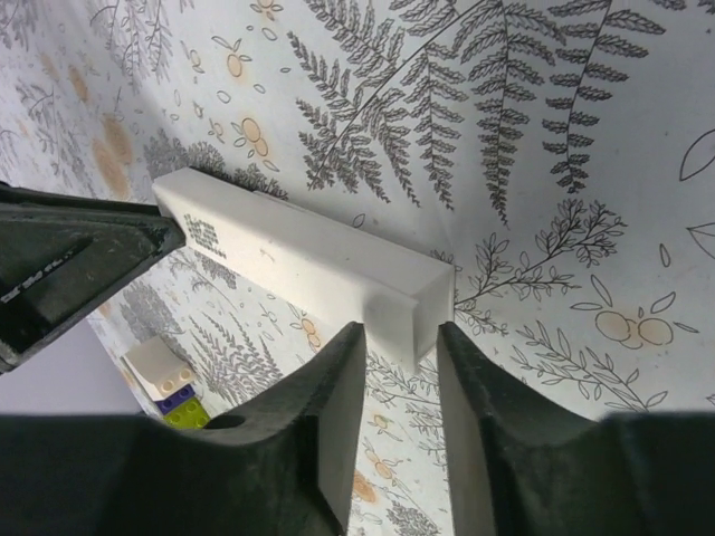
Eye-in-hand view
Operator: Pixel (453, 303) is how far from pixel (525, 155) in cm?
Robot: 5.8 cm
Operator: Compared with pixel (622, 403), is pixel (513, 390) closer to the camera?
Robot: Yep
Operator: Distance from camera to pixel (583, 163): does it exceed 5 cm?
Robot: Yep
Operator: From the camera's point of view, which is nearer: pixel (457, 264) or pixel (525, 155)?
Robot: Pixel (525, 155)
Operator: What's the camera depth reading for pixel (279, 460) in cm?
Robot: 5.1 cm
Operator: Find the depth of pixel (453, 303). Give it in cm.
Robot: 16.0 cm
